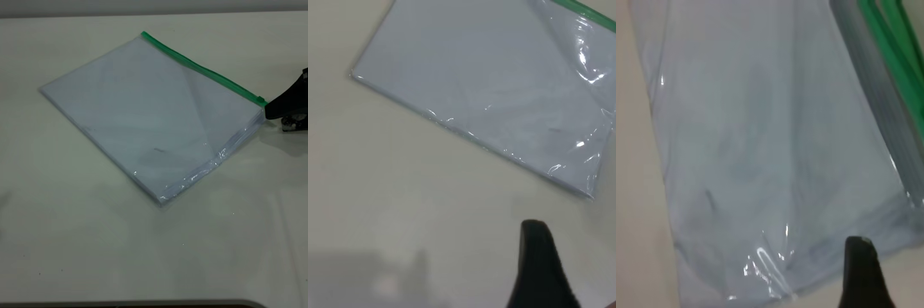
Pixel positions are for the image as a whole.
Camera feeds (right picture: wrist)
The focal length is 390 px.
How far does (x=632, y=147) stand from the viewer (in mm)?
377

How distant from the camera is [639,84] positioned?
0.364 meters

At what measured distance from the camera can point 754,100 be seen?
23.9 centimetres

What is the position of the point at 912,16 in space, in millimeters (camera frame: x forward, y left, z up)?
(162, -59, 57)

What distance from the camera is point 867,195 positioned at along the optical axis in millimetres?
177

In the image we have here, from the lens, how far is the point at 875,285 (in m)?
0.093

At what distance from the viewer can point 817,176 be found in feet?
0.657

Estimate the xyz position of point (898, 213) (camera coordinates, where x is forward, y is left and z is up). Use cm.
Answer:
(16.6, -5.5, -2.5)

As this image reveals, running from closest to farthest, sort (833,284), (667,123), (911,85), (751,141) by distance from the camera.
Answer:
(911,85) < (833,284) < (751,141) < (667,123)

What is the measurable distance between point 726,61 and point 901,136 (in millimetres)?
139

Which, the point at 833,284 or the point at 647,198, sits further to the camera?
the point at 647,198

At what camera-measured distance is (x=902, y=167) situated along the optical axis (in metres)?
0.165

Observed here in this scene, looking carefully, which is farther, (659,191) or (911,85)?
(659,191)

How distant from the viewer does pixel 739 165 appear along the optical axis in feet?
0.826

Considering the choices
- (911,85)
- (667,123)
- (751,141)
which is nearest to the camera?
(911,85)

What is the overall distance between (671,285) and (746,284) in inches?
3.98

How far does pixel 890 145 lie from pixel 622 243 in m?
0.313

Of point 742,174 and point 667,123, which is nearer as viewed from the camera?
point 742,174

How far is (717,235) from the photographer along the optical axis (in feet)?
0.887

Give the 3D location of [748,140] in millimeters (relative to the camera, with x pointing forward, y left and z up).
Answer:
(244, 13, 8)

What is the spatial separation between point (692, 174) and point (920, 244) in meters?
0.183

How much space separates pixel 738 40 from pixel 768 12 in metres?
0.031

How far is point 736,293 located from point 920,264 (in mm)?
134
